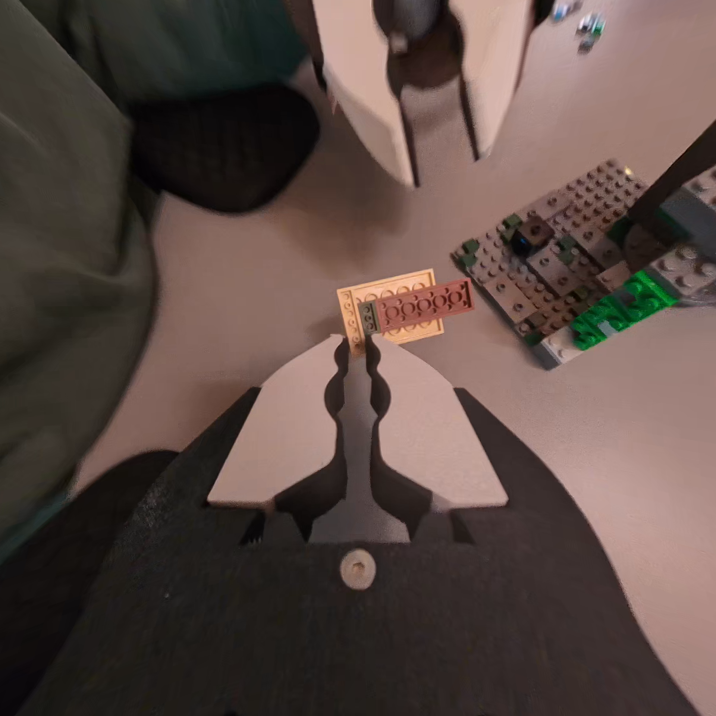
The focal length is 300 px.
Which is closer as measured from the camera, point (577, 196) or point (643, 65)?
point (577, 196)

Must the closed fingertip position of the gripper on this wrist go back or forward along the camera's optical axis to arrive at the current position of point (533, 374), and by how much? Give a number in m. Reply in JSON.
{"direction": "forward", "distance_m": 0.032}

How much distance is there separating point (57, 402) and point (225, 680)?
23.1 cm

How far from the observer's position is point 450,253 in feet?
0.68

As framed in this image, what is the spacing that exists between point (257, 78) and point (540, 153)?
234 millimetres

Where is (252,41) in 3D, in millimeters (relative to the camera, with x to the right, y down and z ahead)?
(-78, -234, 222)

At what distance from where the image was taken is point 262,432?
0.260 ft

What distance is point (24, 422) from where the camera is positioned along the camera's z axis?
18.2 cm

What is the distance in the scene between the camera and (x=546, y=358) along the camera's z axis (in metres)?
0.17

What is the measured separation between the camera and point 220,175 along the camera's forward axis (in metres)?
0.23

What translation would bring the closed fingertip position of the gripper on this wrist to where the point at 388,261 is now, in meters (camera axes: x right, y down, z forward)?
(0.021, -0.060, 0.068)

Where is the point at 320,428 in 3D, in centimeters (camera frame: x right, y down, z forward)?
(-1.0, 1.9, 8.1)

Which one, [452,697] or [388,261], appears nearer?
[452,697]

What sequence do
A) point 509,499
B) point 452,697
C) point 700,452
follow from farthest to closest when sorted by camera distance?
point 700,452, point 509,499, point 452,697

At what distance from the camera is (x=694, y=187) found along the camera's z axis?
10.2cm

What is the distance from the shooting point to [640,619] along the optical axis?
0.450ft

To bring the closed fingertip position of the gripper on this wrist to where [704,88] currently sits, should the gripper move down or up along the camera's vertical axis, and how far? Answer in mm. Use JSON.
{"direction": "up", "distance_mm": 182}

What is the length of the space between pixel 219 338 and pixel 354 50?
17.4 centimetres

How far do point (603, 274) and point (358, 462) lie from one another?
18.3 cm

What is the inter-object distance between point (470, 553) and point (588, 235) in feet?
0.70

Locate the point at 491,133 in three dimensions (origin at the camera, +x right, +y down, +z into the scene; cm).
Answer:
(4.6, -7.7, 10.3)

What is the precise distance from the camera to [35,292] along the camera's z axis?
6.74 inches

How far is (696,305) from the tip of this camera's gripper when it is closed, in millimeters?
193

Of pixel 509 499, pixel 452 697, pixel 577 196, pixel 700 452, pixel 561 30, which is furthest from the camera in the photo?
pixel 561 30

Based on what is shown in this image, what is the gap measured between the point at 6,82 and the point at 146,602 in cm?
29.0

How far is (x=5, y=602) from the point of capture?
16.6 centimetres

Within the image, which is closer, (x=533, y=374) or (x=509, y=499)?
(x=509, y=499)
